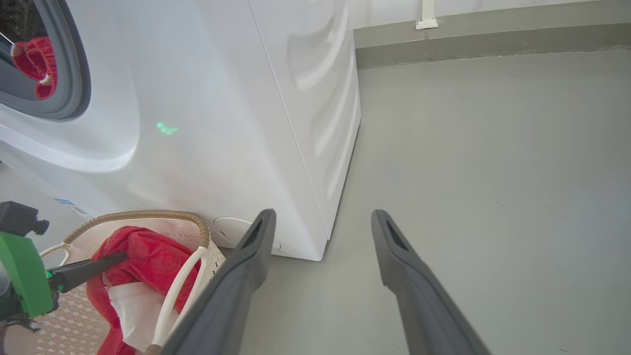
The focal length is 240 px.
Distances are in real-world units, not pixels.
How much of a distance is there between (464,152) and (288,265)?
38.5 centimetres

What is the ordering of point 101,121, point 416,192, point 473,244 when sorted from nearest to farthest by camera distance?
point 101,121, point 473,244, point 416,192

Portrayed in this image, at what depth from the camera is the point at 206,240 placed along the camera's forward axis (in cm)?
30.3

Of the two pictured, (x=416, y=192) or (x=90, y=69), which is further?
(x=416, y=192)

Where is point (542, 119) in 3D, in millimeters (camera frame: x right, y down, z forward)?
(458, -111, 472)

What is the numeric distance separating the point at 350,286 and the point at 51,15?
16.46 inches

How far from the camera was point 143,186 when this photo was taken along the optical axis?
32.1cm

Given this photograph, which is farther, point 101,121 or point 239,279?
point 101,121

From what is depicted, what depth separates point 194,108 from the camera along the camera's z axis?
19.2cm

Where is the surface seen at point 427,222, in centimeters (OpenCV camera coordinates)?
(17.9, 7.5, 38.1)

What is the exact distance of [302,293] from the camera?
35.3 cm

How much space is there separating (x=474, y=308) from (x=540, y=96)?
0.508 m

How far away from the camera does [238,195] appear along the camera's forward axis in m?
0.273

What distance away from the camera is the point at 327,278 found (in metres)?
0.359

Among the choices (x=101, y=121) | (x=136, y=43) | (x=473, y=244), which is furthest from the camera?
(x=473, y=244)

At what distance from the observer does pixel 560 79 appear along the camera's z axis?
54.2 cm

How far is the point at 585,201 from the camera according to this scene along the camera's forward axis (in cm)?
34.0

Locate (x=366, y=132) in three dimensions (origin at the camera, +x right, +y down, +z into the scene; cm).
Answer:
(12.6, -10.2, 58.2)

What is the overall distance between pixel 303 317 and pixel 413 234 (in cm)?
20.2

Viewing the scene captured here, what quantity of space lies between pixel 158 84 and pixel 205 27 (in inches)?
2.78

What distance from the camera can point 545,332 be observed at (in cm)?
25.3

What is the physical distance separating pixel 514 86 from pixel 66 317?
97.6 centimetres

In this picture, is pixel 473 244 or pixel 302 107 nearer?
pixel 302 107
